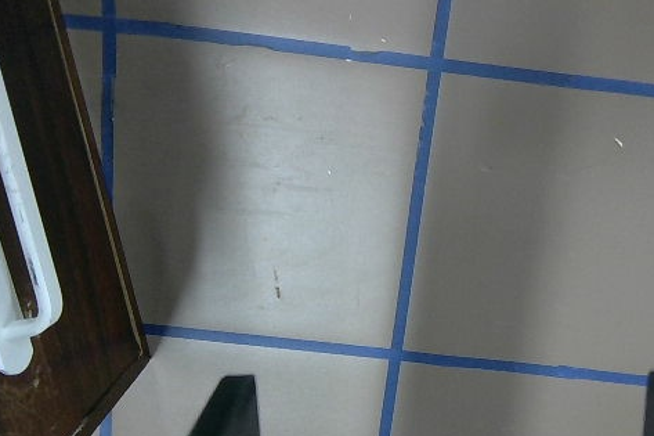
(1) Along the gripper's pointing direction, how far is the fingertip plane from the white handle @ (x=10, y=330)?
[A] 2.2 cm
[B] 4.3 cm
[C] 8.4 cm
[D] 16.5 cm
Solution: [D]
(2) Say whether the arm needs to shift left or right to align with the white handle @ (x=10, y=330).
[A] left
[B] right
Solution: [A]
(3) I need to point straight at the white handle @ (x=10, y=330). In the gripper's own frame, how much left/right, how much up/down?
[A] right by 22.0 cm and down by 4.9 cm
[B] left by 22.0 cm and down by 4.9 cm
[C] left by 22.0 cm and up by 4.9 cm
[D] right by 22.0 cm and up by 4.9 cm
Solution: [B]
